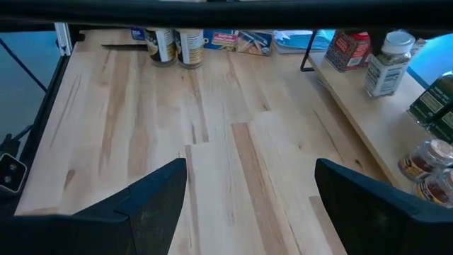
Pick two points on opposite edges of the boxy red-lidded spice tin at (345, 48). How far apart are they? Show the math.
Physical size ≈ 7.0 cm
Edge pixels: (330, 42), (363, 56)
Size in pixels = √((363 - 330)² + (56 - 42)²) = 36 px
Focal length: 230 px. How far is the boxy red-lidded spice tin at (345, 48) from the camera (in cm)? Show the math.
Distance = focal length · physical size / size in pixels = 230 · 7.0 / 36 = 44.7 cm
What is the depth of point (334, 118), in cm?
45.5
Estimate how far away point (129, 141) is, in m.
0.39
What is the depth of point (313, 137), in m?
0.42
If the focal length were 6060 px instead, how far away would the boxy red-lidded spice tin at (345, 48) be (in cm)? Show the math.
Distance = focal length · physical size / size in pixels = 6060 · 7.0 / 36 = 1178.3 cm
